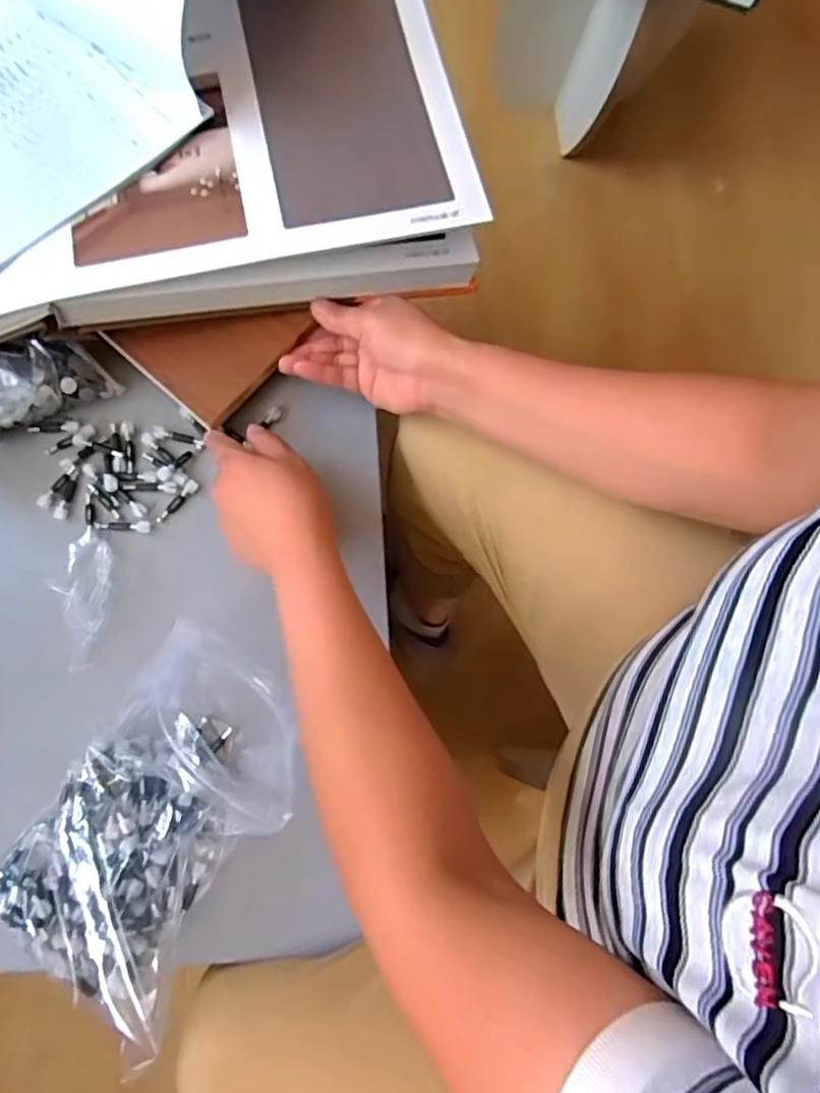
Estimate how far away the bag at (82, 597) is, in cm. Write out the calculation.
Opposite edges: (97, 531), (73, 665)
Physical span ~ 10.7 cm
Span in pixels = sqrt((97 - 73)**2 + (665 - 531)**2) = 136 px
Focal length ~ 630 px
Distance = focal length * physical span / span in pixels = 630 * 10.7 / 136 = 49.6 cm
